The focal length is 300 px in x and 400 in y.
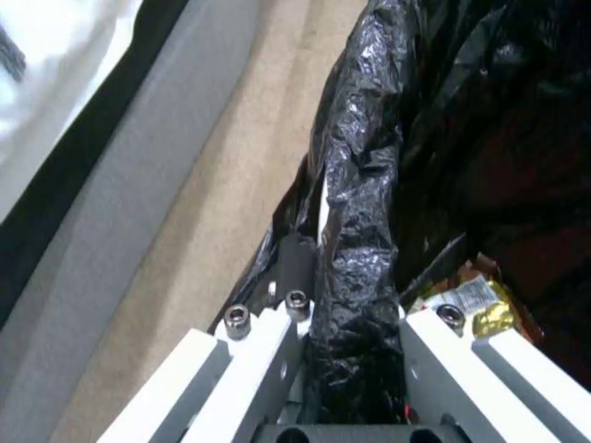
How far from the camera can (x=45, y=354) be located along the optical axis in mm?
402

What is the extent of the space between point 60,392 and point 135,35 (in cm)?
40.7

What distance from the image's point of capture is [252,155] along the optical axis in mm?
626

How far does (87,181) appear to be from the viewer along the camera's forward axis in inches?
15.76

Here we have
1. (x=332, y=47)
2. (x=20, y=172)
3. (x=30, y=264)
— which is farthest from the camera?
(x=332, y=47)

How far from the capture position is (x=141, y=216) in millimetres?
515

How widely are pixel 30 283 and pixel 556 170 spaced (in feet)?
1.693

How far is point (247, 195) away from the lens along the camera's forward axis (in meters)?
0.582

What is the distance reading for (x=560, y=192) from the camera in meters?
0.184

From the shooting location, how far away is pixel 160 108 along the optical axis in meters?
0.505

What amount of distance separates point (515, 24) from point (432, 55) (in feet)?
0.147

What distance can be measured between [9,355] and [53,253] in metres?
0.097

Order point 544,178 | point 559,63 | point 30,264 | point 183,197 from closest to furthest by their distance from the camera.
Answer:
1. point 559,63
2. point 544,178
3. point 30,264
4. point 183,197

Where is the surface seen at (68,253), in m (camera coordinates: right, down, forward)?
(-0.306, 0.030, 0.398)

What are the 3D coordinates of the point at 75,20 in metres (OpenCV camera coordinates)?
(-0.209, -0.144, 0.281)

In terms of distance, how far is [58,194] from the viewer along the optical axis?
350 mm

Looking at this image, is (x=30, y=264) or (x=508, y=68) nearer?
(x=508, y=68)

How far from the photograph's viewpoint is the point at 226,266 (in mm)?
521

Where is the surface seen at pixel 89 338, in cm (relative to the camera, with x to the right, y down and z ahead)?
(-32.6, 13.5, 46.7)

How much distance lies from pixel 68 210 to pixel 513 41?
0.471 metres

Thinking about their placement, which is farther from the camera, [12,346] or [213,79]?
[213,79]

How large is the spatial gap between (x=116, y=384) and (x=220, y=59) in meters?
0.502

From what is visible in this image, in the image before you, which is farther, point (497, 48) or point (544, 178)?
point (544, 178)
